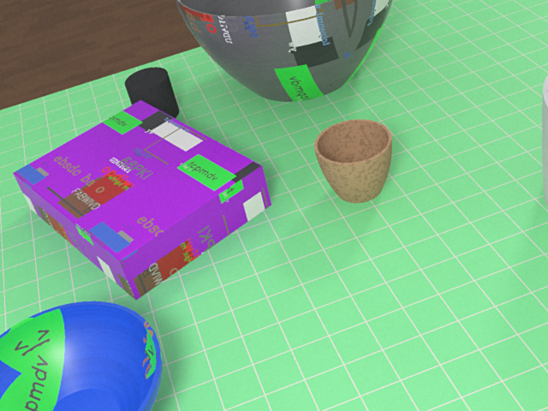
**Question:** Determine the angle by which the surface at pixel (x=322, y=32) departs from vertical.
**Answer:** around 12 degrees

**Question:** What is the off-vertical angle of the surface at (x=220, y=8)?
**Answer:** around 23 degrees

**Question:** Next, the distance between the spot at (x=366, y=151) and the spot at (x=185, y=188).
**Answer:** around 129 mm

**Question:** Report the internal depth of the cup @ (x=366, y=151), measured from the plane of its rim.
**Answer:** around 38 mm

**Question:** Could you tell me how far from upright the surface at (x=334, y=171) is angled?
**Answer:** around 6 degrees

